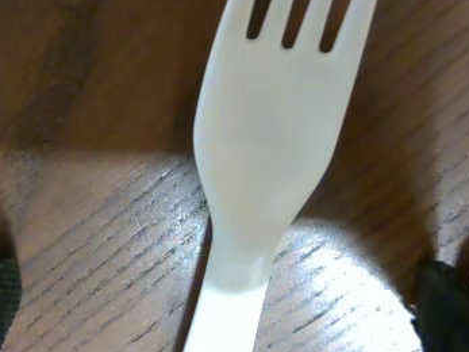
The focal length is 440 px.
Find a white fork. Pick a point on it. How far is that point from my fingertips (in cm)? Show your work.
Where the fingertips would meet: pixel (211, 292), depth ≈ 9.5 cm
White fork: pixel (275, 90), depth ≈ 7.8 cm
Ahead = object depth - fingertip depth = 7.8 - 9.5 = -1.7 cm
Right of the fingertips ≈ 1.1 cm
Down from the fingertips ≈ -4.2 cm
Straight-line distance = √(ahead² + right² + down²) = √((-1.7)² + 1.1² + (-4.2)²) = 4.7 cm
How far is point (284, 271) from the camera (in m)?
0.095
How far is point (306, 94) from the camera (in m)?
0.078
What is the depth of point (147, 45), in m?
0.077
